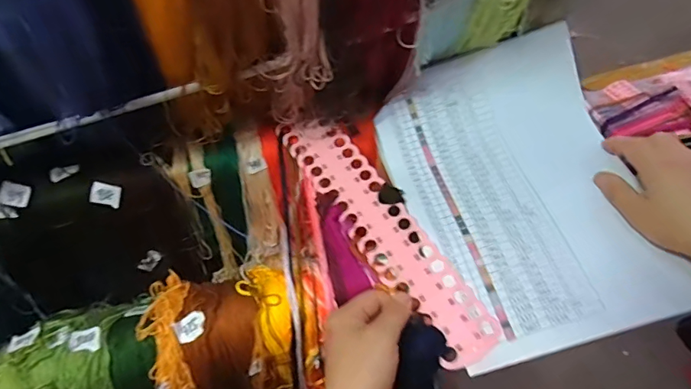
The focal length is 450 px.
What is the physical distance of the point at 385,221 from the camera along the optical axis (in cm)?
41.7

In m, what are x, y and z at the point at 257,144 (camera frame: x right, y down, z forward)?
(-0.092, -0.052, 0.472)

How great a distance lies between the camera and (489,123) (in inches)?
18.49

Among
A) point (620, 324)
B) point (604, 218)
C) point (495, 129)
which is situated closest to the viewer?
point (620, 324)

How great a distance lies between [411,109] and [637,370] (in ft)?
3.953

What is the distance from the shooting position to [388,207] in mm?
423

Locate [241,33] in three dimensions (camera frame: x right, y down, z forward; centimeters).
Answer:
(-8.2, -12.7, 35.6)

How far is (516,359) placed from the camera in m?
0.359

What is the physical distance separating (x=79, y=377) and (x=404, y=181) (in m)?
0.325

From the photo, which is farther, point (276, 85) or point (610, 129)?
point (610, 129)

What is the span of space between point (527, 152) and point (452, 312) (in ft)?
0.615

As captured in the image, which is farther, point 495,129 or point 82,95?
point 495,129

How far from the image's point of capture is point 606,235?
15.77 inches

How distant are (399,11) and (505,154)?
0.591 ft

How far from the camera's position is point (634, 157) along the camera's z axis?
0.405 metres

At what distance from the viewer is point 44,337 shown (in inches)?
15.01

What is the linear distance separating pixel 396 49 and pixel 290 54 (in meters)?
0.096

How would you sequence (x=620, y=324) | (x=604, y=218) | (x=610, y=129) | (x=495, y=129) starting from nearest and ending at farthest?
(x=620, y=324) < (x=604, y=218) < (x=495, y=129) < (x=610, y=129)

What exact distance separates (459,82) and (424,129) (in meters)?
0.063

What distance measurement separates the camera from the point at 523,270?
384 millimetres

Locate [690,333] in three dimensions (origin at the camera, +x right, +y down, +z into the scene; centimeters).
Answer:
(27.2, 11.0, 36.2)

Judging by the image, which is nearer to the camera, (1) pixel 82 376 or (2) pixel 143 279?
(1) pixel 82 376

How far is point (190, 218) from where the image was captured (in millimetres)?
512
